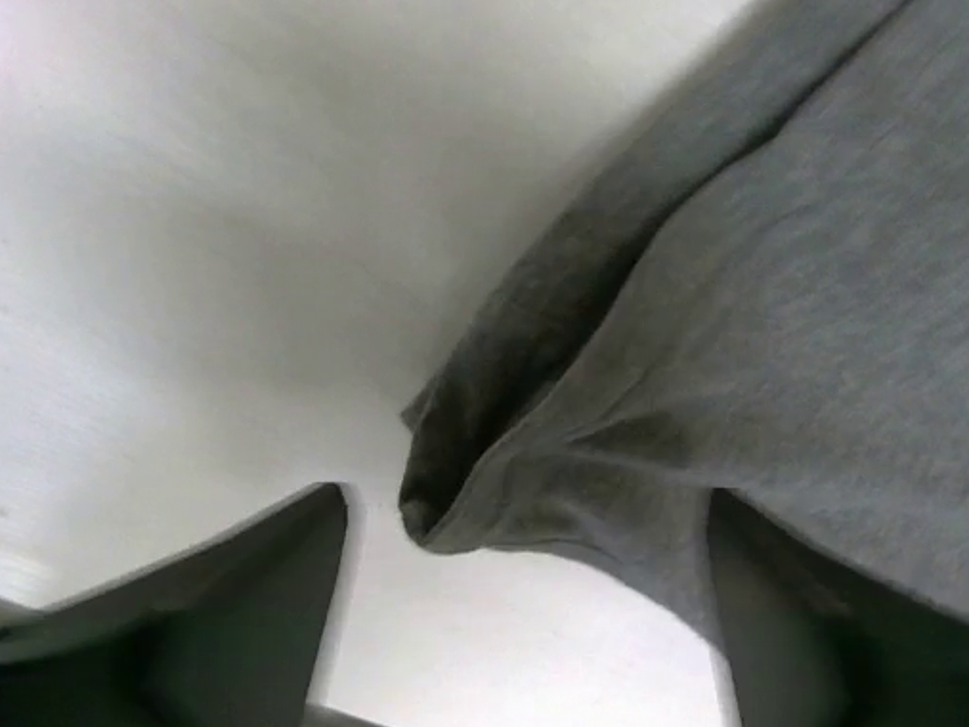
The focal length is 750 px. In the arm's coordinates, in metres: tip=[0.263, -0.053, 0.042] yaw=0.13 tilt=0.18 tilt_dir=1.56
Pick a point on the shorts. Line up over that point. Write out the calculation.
Shorts: at (526, 469)
Going straight down, the gripper lands at: (523, 444)
Error right in the image ≈ 0.001 m
Error up in the image ≈ -0.011 m
Image right, in the arm's axes = (cos(yaw), sin(yaw)) = (cos(0.13), sin(0.13)) = (0.992, 0.130)
Image up, in the arm's axes = (-sin(yaw), cos(yaw)) = (-0.130, 0.992)
Move = error right * image right + error up * image up = 0.001 * (0.992, 0.130) + (-0.011) * (-0.130, 0.992) = (0.002, -0.011) m
Goal = tip + move = (0.263, -0.053) + (0.002, -0.011) = (0.265, -0.064) m
Distance to move = sqrt(0.002^2 + (-0.011)^2) = 0.011 m
Already lined up (within 0.02 m)? 0.011 < 0.02, so yes
